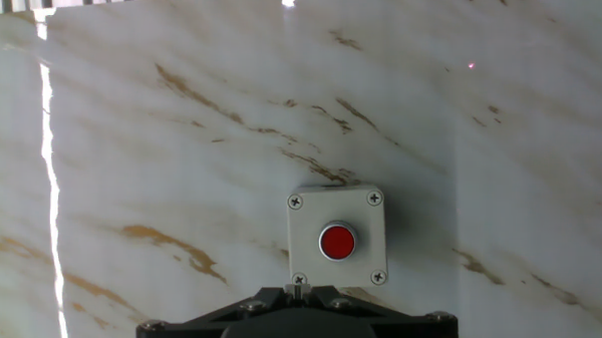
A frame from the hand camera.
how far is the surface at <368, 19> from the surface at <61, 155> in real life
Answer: approximately 11.1 in
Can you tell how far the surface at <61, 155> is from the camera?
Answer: approximately 15.4 in
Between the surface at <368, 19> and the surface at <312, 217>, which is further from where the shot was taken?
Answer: the surface at <368, 19>
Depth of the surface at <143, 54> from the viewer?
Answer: approximately 15.1 in
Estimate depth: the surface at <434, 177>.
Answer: approximately 14.5 in
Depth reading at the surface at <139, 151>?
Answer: approximately 15.2 in
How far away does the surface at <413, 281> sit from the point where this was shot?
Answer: approximately 14.7 in
